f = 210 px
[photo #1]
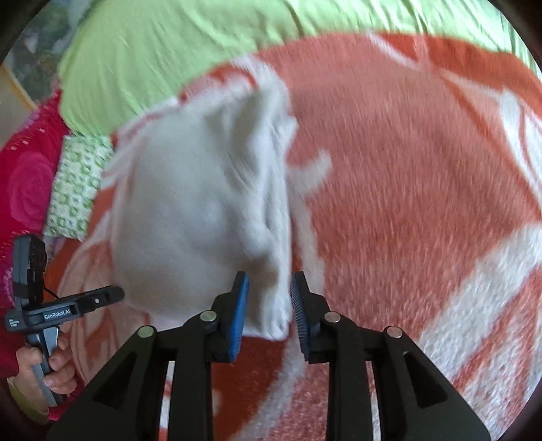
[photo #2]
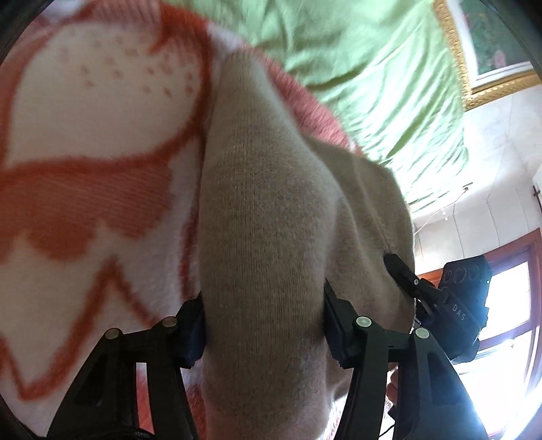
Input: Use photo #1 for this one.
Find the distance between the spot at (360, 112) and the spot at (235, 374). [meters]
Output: 0.307 m.
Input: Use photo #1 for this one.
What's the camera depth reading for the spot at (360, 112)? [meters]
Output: 0.208 m.
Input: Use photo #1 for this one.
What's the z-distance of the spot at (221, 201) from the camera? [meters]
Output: 0.190 m.
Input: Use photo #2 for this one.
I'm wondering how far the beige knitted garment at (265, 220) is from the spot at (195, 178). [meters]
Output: 0.076 m.
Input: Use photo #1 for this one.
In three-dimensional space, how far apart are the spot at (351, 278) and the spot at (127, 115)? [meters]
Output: 0.638 m.
